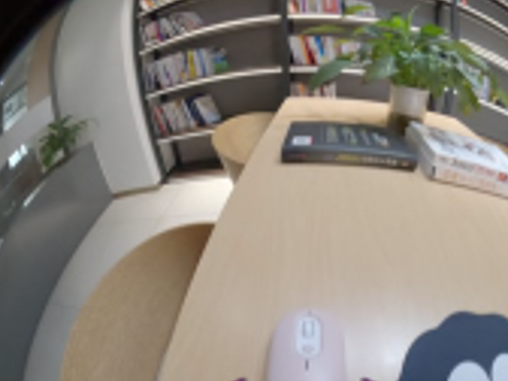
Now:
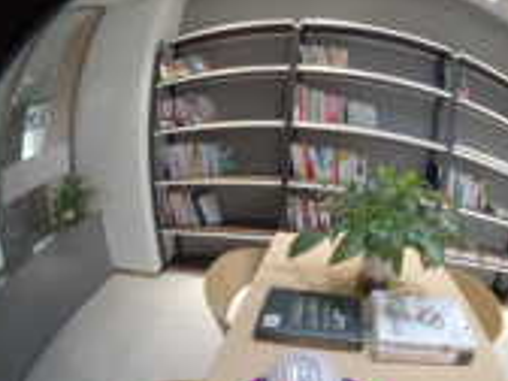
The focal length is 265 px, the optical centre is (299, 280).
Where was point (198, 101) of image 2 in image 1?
[183, 16]
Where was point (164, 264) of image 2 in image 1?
[164, 175]
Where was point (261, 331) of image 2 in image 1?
[291, 149]
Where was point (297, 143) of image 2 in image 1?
[295, 35]
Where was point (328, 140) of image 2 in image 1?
[327, 30]
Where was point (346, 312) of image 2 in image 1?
[387, 135]
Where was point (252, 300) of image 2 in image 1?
[272, 138]
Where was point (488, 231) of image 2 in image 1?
[500, 124]
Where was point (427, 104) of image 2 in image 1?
[427, 7]
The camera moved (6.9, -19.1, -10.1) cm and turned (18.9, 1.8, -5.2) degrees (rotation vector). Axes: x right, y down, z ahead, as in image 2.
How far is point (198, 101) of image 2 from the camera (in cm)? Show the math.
In image 1: (183, 16)
Lens distortion: too large to triangulate
Depth ~ 155.1 cm
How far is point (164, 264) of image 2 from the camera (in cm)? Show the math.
In image 1: (164, 175)
Lens distortion: too large to triangulate
Depth ~ 223.9 cm
